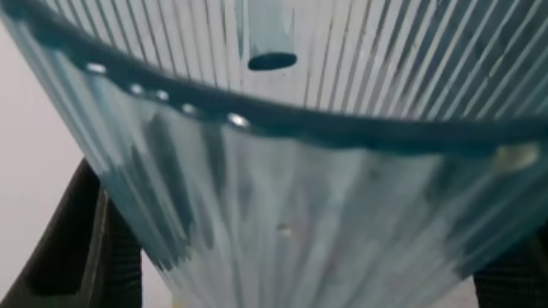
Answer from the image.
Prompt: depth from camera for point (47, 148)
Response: Roughly 60.1 centimetres.

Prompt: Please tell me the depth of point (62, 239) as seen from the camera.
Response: Roughly 8.4 centimetres.

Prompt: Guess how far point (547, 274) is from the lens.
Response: Roughly 7.9 centimetres.

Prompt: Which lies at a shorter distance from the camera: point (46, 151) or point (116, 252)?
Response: Point (116, 252).

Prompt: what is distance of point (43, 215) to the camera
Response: Roughly 67.2 centimetres.

